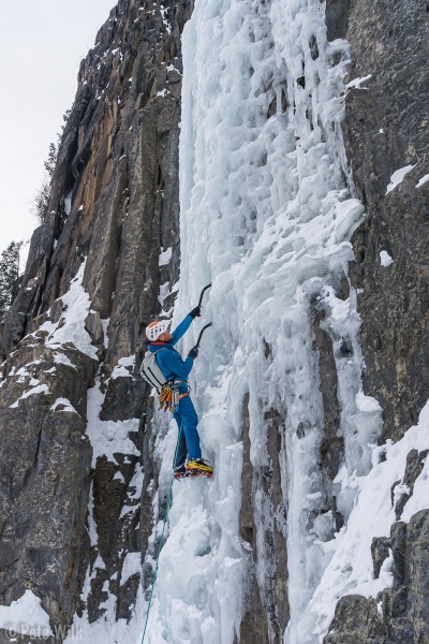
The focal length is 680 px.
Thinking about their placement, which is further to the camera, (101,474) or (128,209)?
(128,209)

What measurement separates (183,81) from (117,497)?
6056 mm

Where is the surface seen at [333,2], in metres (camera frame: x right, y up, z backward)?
(1.22, 3.29, -7.05)

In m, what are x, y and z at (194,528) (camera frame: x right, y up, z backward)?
(-0.18, -1.86, -6.16)

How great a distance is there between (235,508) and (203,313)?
2.28 meters

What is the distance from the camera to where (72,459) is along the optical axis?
28.1ft

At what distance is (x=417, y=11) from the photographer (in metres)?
5.84

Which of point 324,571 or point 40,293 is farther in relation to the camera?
point 40,293

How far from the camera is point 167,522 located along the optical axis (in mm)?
7418

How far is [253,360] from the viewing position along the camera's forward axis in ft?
19.8

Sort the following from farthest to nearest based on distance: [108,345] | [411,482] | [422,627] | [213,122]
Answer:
[108,345] → [213,122] → [411,482] → [422,627]

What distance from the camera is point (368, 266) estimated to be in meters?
5.38

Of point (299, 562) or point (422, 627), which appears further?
point (299, 562)

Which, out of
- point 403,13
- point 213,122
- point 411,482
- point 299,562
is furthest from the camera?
point 213,122

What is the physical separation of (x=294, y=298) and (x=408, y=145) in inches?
60.4

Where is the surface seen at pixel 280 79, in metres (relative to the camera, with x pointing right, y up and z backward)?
(0.75, 2.75, -7.78)

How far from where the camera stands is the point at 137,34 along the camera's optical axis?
14117 millimetres

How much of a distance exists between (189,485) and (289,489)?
1.65m

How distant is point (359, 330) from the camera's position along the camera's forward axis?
527 cm

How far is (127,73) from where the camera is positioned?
13.9 m

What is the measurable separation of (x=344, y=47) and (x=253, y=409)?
368cm

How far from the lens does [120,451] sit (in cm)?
911

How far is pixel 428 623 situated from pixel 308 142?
15.7 ft
